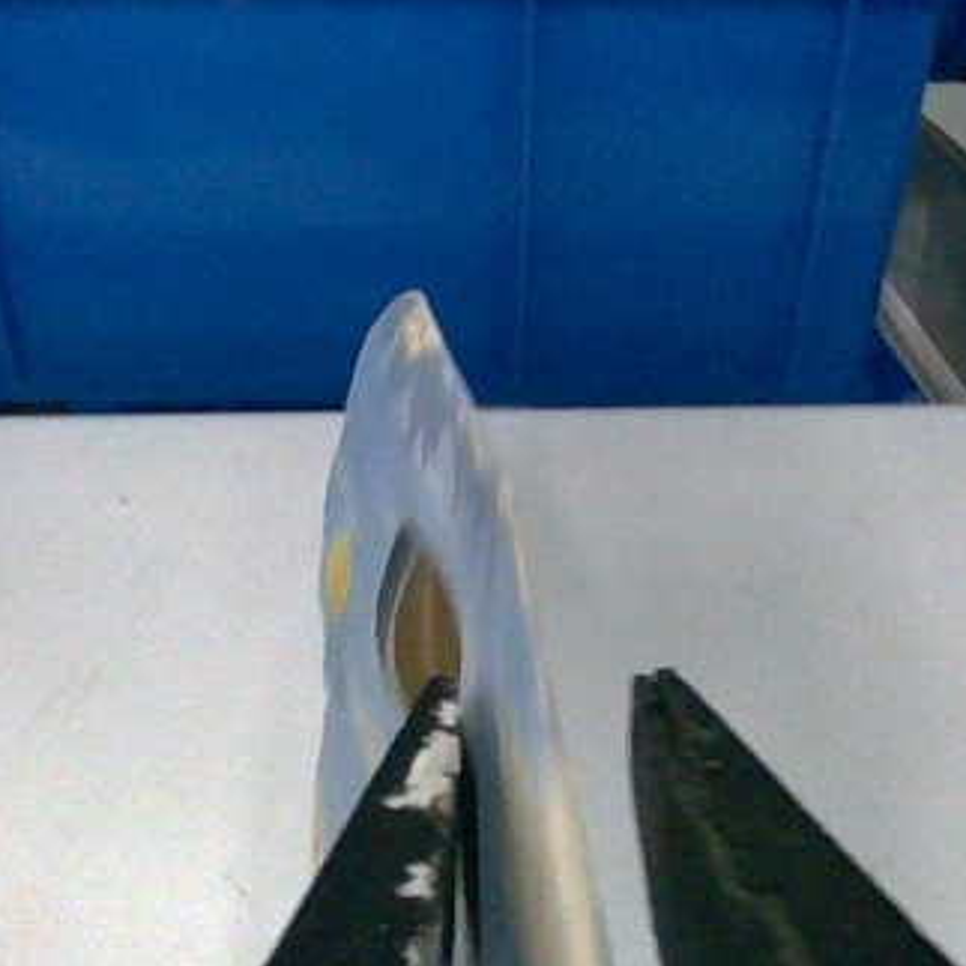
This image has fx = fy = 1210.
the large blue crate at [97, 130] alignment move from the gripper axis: left: 12 cm, then down: 4 cm
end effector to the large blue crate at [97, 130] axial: 32 cm
